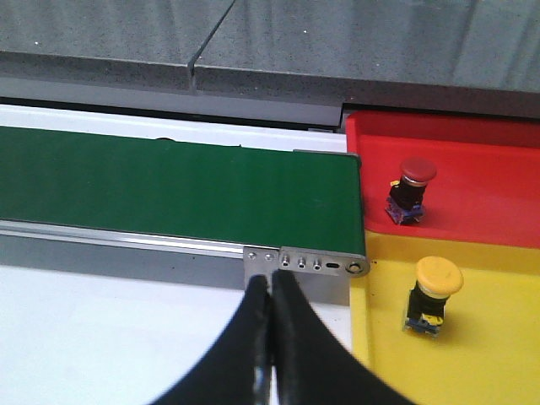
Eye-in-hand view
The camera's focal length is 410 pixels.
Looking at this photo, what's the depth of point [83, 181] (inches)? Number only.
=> 17
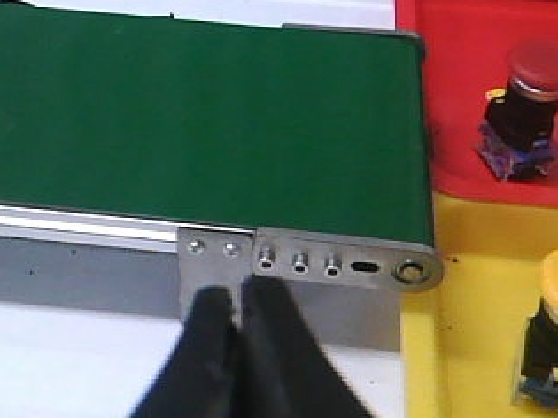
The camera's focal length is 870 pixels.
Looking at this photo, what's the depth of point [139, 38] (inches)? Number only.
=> 18
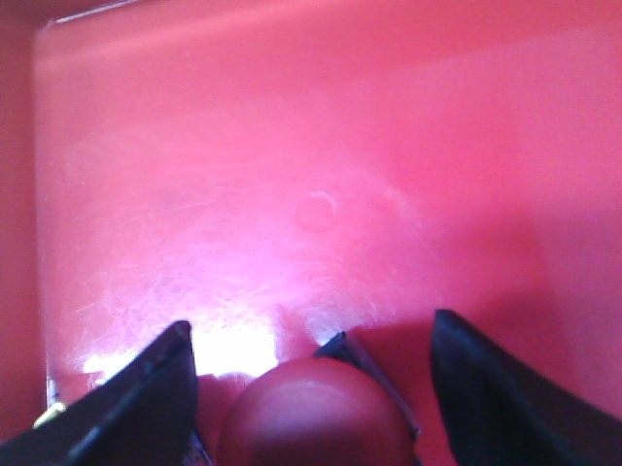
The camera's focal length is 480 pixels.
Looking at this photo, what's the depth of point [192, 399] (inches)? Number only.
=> 4
